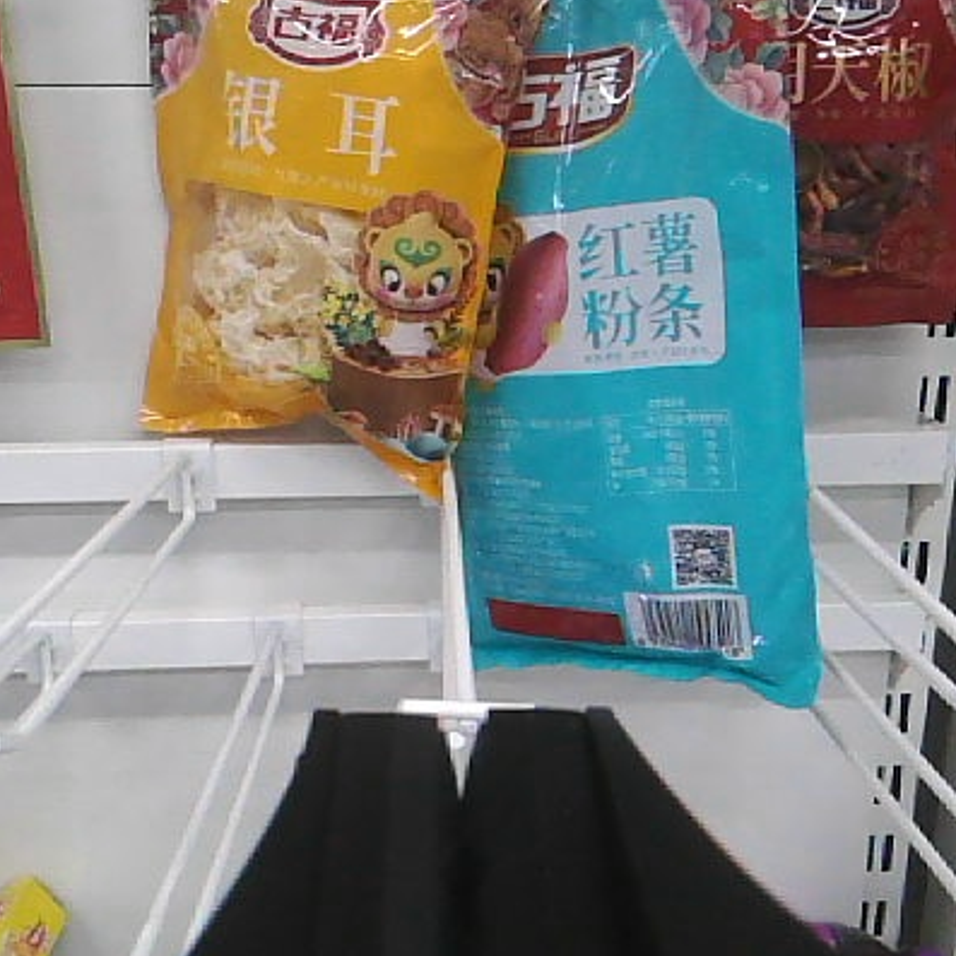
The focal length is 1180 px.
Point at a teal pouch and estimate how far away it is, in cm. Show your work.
Pixel: (632, 453)
Opposite edges: (480, 335), (797, 318)
Size in pixels = sqrt((797 - 480)^2 + (335 - 318)^2) = 317 px
Actual size: about 14.1 cm
Depth = focal length * actual size / size in pixels = 1180 * 14.1 / 317 = 52.5 cm
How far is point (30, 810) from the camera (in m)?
0.710
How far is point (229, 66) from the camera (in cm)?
53.2
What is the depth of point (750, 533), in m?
0.525
